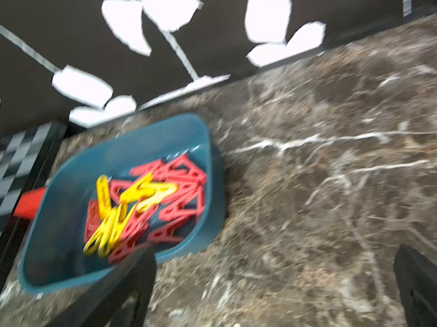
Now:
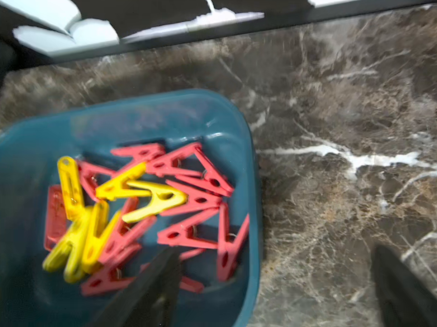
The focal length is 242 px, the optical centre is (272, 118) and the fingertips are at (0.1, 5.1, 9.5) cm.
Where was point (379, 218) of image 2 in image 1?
[297, 176]
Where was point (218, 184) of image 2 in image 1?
[197, 174]
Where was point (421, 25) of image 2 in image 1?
[317, 64]
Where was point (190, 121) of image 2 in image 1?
[180, 140]
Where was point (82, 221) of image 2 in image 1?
[109, 217]
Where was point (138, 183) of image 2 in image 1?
[147, 185]
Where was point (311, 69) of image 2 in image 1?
[255, 100]
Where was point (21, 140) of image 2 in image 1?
[73, 169]
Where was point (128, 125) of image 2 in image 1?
[141, 149]
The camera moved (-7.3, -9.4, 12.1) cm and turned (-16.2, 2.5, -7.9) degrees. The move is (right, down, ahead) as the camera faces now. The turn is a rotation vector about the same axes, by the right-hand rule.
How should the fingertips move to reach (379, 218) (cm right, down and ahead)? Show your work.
Match in image 1: (297, 176)
Lens distortion: small
Without the rotation = (297, 176) rotated by (16.2, -2.5, 7.9) degrees = (282, 109)
Shift in y = 109 - 218 = -109 px
Pixels from centre = 109 - 118 = -9 px
Depth = (focal length * move down - pixels from centre * move ahead) / shift = (242 * (-9.4) - (-9) * 12.1) / (-109) = (-2274.8 - (-108.9)) / (-109) = -2165.9 / (-109) = 19.9 cm
Right of the camera ~ 8.7 cm
Down from the camera ~ 7.6 cm
From the fingertips = (right, down, depth) - fingertips = (8.7, 7.6, 19.9) - (0.1, 5.1, 9.5) = (8.6, 2.5, 10.4) cm
Is that point where the fingertips would close? no
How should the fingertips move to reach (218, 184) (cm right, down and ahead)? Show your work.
Match in image 1: (197, 174)
Lens distortion: small
Without the rotation = (197, 174) rotated by (16.2, -2.5, 7.9) degrees = (184, 94)
Shift in y = 94 - 184 = -90 px
Pixels from centre = 94 - 118 = -24 px
Depth = (focal length * move down - pixels from centre * move ahead) / shift = (242 * (-9.4) - (-24) * 12.1) / (-90) = (-2274.8 - (-290.4)) / (-90) = -1984.4 / (-90) = 22.0 cm
Right of the camera ~ -4.9 cm
Down from the camera ~ 5.6 cm
From the fingertips = (right, down, depth) - fingertips = (-4.9, 5.6, 22.0) - (0.1, 5.1, 9.5) = (-5.0, 0.5, 12.5) cm
Is that point where the fingertips would close? no
